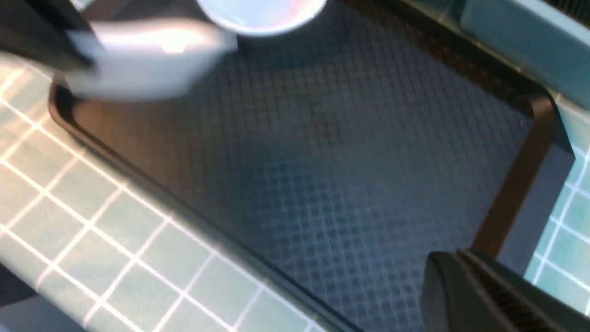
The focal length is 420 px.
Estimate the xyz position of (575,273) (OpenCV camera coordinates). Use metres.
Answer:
(0.239, 0.088, 0.369)

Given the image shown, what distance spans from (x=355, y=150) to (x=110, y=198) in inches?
8.53

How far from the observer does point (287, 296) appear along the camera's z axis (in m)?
0.340

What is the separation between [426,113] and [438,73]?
0.159 feet

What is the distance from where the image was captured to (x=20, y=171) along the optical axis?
354 mm

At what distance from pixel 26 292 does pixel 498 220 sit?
38.8cm

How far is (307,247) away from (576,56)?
0.947 feet

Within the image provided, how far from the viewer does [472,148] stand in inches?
15.65

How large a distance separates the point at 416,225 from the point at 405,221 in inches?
0.42

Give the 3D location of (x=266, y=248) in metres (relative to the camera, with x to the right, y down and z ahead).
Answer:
(-0.031, 0.063, 0.349)

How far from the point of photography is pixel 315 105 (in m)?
0.397

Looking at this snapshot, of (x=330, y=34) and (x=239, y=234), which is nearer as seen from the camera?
(x=239, y=234)

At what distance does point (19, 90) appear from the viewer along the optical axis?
1.241ft

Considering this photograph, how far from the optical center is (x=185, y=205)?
0.355 m

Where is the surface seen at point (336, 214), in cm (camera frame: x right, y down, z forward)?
(2.9, 3.6, 36.5)

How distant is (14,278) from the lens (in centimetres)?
32.8

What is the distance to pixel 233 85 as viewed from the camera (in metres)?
0.397

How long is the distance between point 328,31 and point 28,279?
1.133 ft

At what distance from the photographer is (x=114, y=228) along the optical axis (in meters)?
0.345
